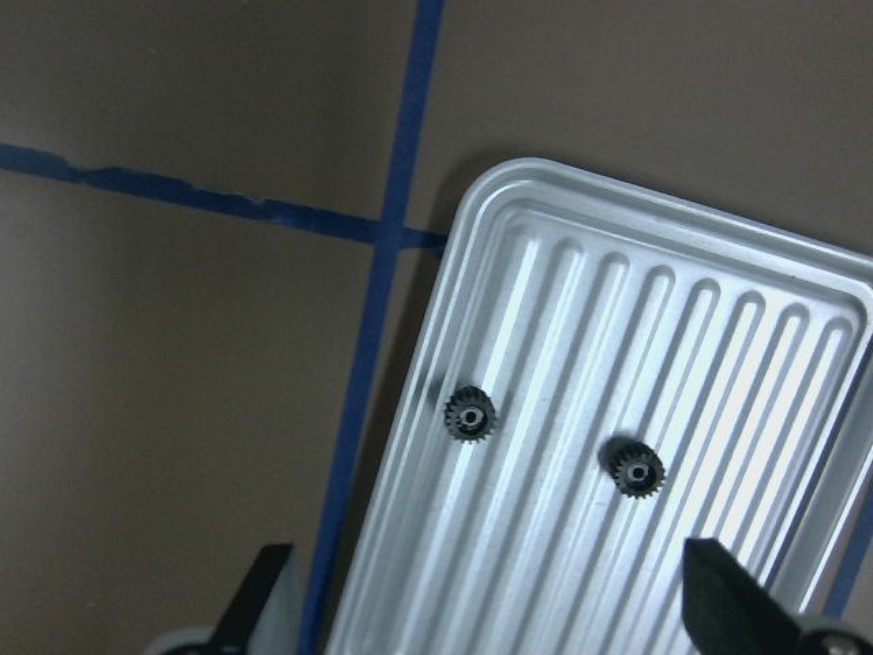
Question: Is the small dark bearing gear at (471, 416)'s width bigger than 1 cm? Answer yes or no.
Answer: yes

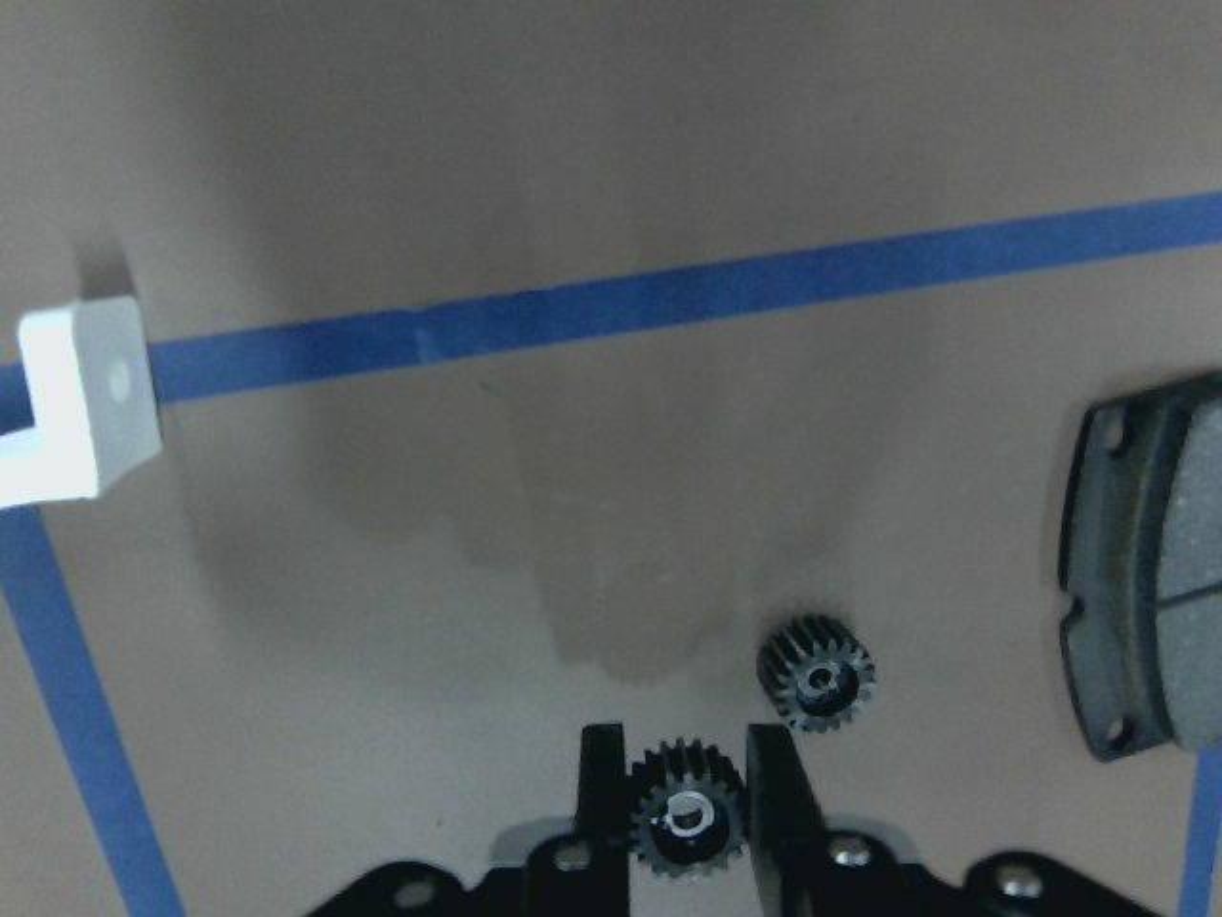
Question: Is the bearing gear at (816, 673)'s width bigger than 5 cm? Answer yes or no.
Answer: no

